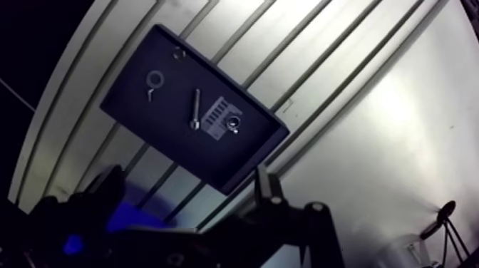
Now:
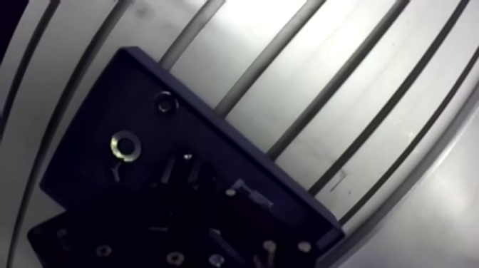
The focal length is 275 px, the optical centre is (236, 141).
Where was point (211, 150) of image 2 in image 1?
[209, 79]
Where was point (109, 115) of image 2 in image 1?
[151, 58]
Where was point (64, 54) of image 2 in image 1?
[123, 22]
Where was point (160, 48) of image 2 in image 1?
[182, 22]
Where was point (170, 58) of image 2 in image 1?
[188, 28]
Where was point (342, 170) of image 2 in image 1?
[290, 99]
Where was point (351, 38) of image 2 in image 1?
[293, 18]
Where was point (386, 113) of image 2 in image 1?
[320, 64]
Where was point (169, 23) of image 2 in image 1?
[188, 8]
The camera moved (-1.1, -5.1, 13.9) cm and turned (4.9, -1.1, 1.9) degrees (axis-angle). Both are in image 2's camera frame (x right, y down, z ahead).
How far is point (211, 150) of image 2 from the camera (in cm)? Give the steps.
Same point in image 1: (209, 79)
Lens distortion: small
Without the rotation = (209, 79) rotated by (-4.9, 1.1, -1.9) degrees = (213, 104)
Shift in y = 104 − 150 = -46 px
Pixels from centre = 104 − 141 = -37 px
Depth = (focal length × move down − pixels from centre × move ahead) / shift = (275 × (-5.1) − (-37) × 13.9) / (-46) = (-1402.5 − (-514.3)) / (-46) = -888.2 / (-46) = 19.3 cm
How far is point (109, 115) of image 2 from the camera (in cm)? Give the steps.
Same point in image 1: (151, 58)
Lens distortion: too large to triangulate
Depth ≈ 17.0 cm
